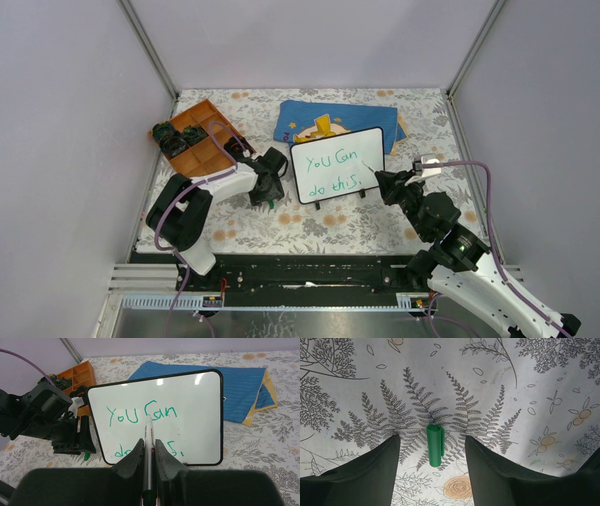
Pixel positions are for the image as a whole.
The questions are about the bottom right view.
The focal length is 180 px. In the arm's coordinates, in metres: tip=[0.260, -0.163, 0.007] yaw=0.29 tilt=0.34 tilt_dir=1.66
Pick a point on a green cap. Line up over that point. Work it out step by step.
Green cap: pixel (435, 448)
Spot straight below the gripper: (432, 438)
Gap right in the image ≈ 0.002 m
Gap up in the image ≈ -0.004 m
Image right, in the arm's axes = (cos(yaw), sin(yaw)) = (cos(0.29), sin(0.29)) = (0.958, 0.286)
Image up, in the arm's axes = (-sin(yaw), cos(yaw)) = (-0.286, 0.958)
Move = gap right × image right + gap up × image up = 0.002 × (0.958, 0.286) + (-0.004) × (-0.286, 0.958) = (0.003, -0.003) m
Goal = tip + move = (0.260, -0.163) + (0.003, -0.003) = (0.263, -0.166) m
Length of the move = √(0.003² + (-0.003)²) = 0.004 m
Lined up before the move (within 0.02 m)? 0.004 < 0.02, so yes
